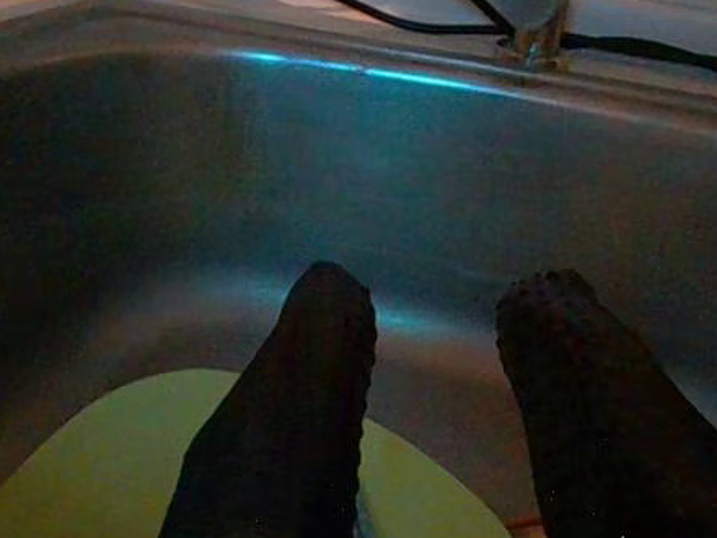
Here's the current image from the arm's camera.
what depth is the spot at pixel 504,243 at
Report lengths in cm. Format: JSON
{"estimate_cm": 36.1}
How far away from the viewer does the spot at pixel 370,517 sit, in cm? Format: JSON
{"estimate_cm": 30.0}
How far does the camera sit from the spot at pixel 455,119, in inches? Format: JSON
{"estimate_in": 13.4}
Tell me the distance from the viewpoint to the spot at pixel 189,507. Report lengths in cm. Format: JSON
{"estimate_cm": 6.2}
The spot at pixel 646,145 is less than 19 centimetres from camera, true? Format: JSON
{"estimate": false}
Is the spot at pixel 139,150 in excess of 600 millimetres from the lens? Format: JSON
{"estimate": false}
